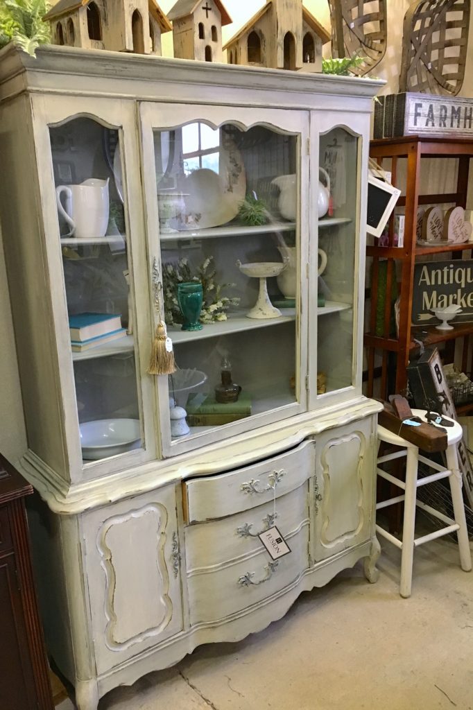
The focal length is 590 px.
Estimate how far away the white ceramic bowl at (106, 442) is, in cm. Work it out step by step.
Opposite edges: (80, 442), (141, 436)
Actual span ~ 16.5 cm
Span in pixels = sqrt((141 - 80)**2 + (442 - 436)**2) = 61 px
Depth = focal length * actual span / span in pixels = 590 * 16.5 / 61 = 159.6 cm
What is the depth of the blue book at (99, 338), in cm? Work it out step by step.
Opposite edges: (71, 347), (127, 333)
Actual span ~ 14.8 cm
Span in pixels = sqrt((127 - 71)**2 + (347 - 333)**2) = 58 px
Depth = focal length * actual span / span in pixels = 590 * 14.8 / 58 = 150.6 cm
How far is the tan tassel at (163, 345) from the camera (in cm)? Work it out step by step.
Opposite edges: (162, 321), (155, 375)
Actual span ~ 14.3 cm
Span in pixels = sqrt((162 - 155)**2 + (375 - 321)**2) = 54 px
Depth = focal length * actual span / span in pixels = 590 * 14.3 / 54 = 156.2 cm
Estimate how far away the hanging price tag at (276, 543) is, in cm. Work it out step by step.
Opposite edges: (266, 530), (282, 557)
Actual span ~ 9.9 cm
Span in pixels = sqrt((282 - 266)**2 + (557 - 530)**2) = 31 px
Depth = focal length * actual span / span in pixels = 590 * 9.9 / 31 = 188.4 cm
